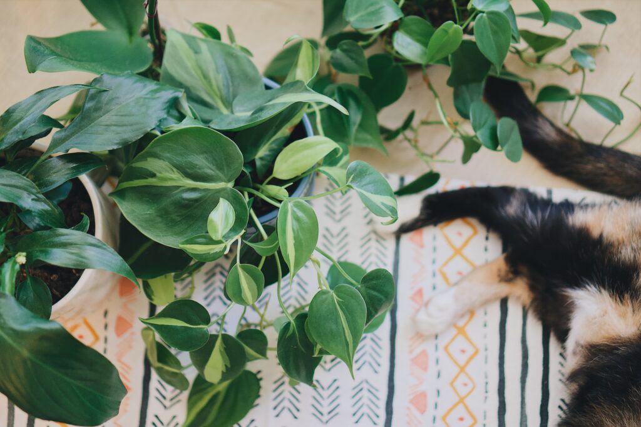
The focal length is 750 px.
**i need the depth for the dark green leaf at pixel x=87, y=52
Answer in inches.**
approx. 27.1 in

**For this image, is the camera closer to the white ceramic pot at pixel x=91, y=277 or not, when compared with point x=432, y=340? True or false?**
true

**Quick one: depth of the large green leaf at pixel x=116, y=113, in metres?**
approx. 0.617 m

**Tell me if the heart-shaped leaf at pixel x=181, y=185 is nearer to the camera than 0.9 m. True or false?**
true

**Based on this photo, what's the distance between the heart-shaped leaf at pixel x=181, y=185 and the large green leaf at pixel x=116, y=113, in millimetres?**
approx. 82 mm

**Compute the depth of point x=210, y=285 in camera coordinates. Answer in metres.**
approx. 0.868 m

